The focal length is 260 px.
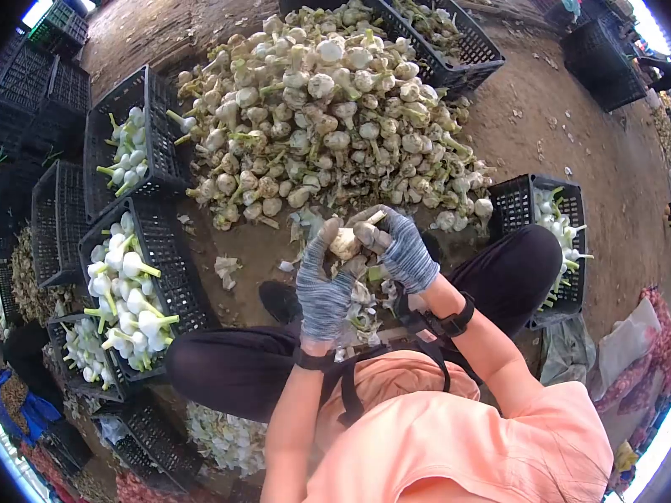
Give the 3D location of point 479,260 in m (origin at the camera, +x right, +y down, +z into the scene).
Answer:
(0.289, 0.016, 0.462)

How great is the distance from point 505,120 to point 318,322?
3.630 ft

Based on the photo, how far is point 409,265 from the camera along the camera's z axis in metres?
0.30

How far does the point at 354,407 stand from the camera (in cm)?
36.7

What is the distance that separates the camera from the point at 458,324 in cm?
30.9

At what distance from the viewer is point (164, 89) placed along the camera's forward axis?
615 mm

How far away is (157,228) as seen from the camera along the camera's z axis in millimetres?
607

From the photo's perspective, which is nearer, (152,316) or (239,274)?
(152,316)

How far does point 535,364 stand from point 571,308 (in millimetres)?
336

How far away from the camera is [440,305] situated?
0.32 m

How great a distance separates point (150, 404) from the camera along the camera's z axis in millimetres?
683

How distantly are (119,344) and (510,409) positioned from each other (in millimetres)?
865

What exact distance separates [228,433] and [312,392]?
0.63 metres

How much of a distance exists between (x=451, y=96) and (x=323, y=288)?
0.94 meters

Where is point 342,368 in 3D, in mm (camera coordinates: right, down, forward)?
(12, 219, 446)

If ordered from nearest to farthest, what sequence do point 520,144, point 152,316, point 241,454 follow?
point 152,316, point 241,454, point 520,144

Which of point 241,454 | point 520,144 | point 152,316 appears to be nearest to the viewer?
point 152,316

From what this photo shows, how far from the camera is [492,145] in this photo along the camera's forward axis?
2.659 ft

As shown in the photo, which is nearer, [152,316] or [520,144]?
[152,316]

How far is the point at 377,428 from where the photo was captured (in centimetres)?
24.2

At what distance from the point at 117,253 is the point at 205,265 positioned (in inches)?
11.76

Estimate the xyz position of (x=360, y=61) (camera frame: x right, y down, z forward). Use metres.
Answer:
(0.053, -0.427, 0.460)
